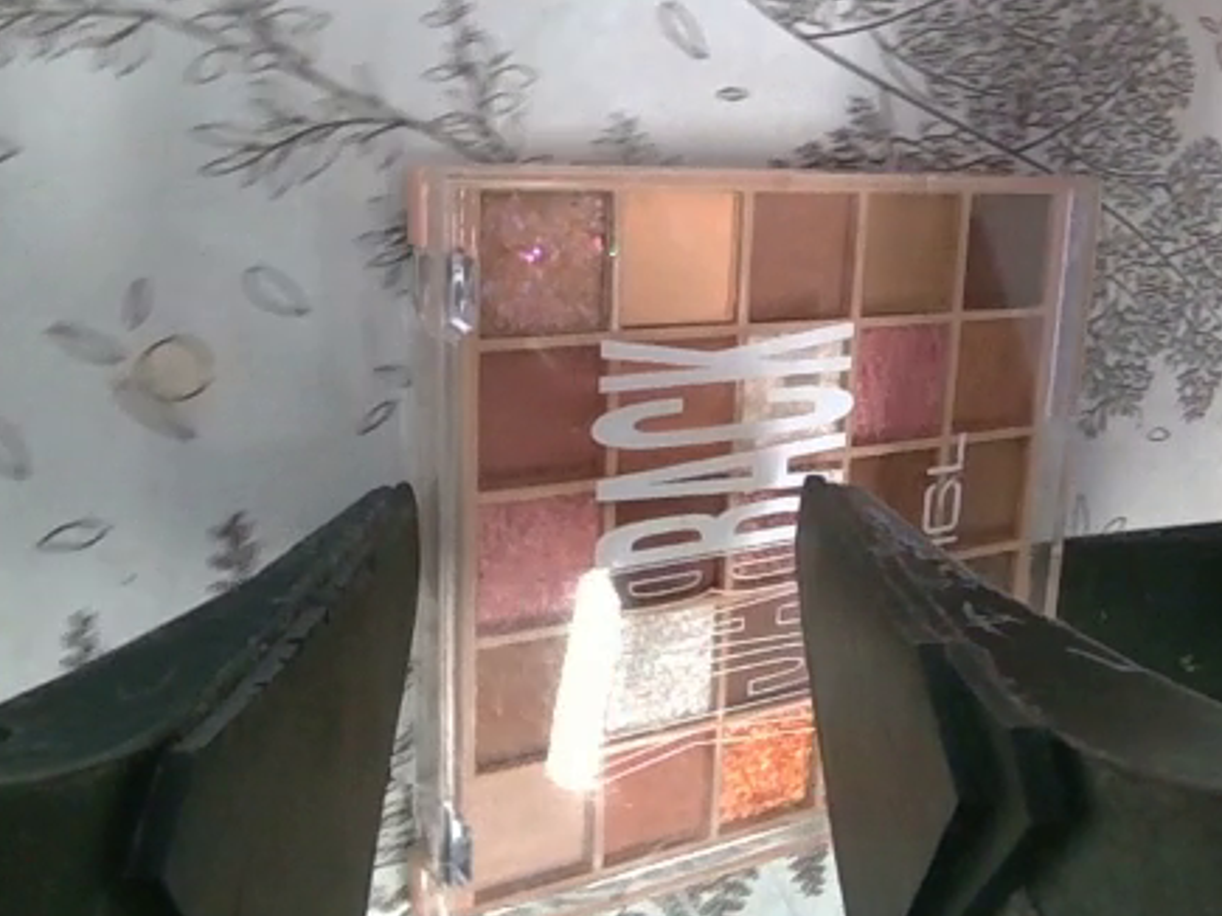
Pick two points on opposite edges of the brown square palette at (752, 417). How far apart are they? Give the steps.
Real size ≈ 10.5 cm
Endpoints: (752, 172), (752, 861)
Apparent size = 861 − 172 = 689 px
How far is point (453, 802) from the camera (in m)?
0.161
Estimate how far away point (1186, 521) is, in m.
0.230
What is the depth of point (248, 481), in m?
0.143
